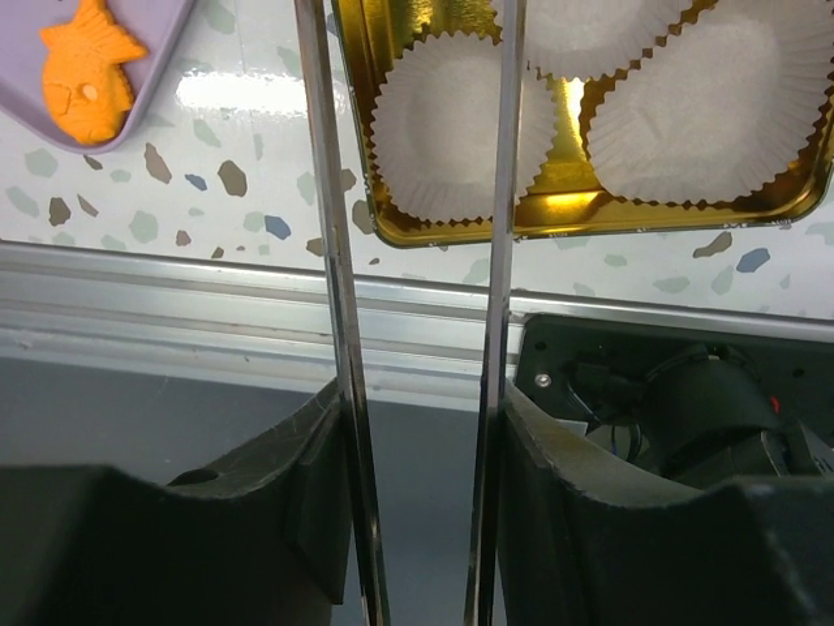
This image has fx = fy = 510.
Right or left? Which way must the lilac tray @ (154, 22) be moved for it to appear horizontally centred in the photo?
1) right
2) left

1

Is the gripper positioned right of where the fish-shaped cookie is?
1) No
2) Yes

2

Picture the gripper moving 9 cm forward the way it points: would its fingertips end up past the lilac tray @ (154, 22)?
1) No
2) Yes

1

